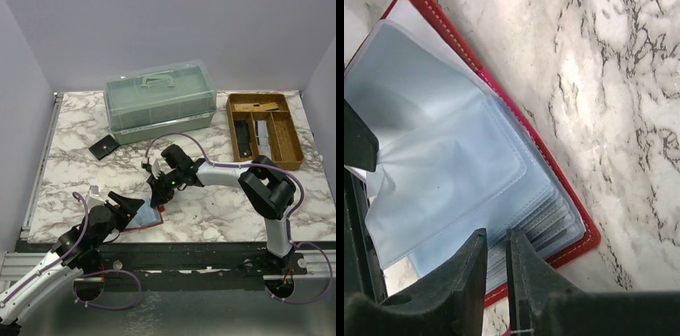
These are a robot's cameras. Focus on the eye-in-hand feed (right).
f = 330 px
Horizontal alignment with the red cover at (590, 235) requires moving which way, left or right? right
